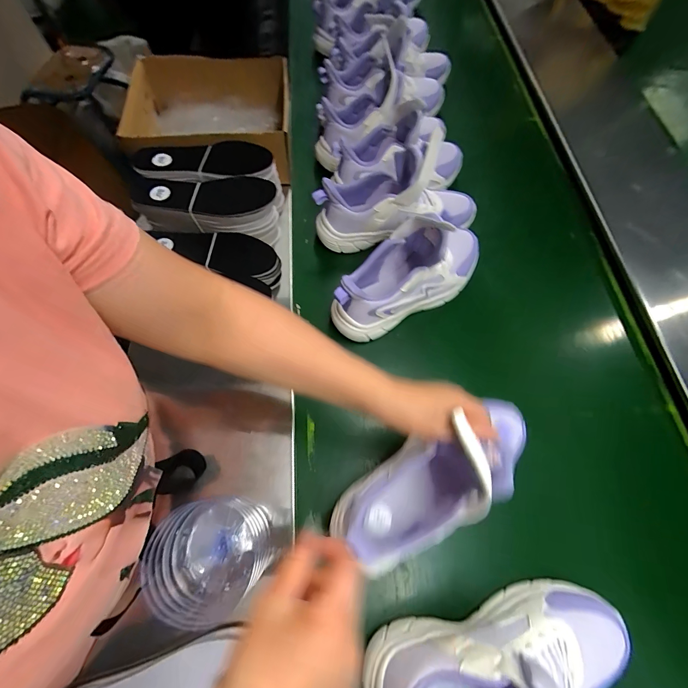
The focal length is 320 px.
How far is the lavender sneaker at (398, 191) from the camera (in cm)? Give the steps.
Edges: (331, 251), (465, 194)
True size across the view ≈ 23.9 cm
Size in the image = sqrt((465 - 331)^2 + (251 - 194)^2) = 146 px
Depth = focal length * true size / size in the image = 320 * 23.9 / 146 = 52.4 cm
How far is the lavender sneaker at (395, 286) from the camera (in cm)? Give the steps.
Edges: (345, 337), (467, 229)
True size across the view ≈ 24.2 cm
Size in the image = sqrt((467 - 345)^2 + (337 - 229)^2) = 163 px
Depth = focal length * true size / size in the image = 320 * 24.2 / 163 = 47.5 cm
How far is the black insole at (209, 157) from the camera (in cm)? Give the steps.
Edges: (129, 162), (273, 156)
True size across the view ≈ 22.5 cm
Size in the image = sqrt((273 - 129)^2 + (162 - 156)^2) = 144 px
Depth = focal length * true size / size in the image = 320 * 22.5 / 144 = 50.0 cm
